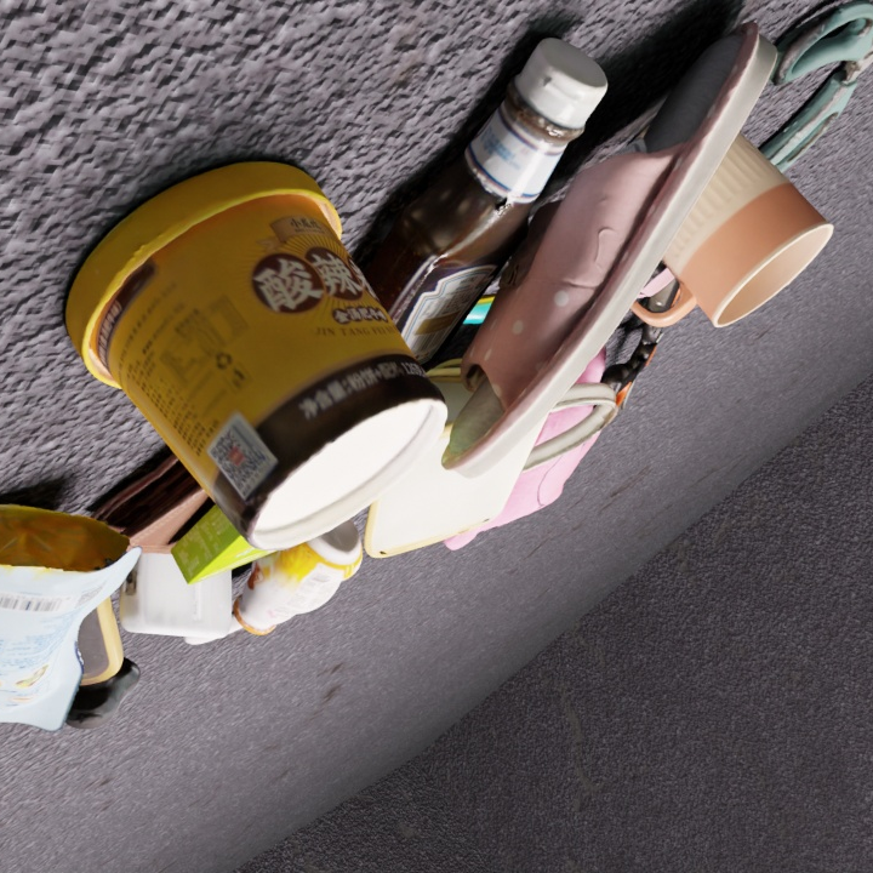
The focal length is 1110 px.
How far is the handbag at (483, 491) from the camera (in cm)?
75.3
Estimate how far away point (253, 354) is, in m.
0.385
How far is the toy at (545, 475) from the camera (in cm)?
89.3
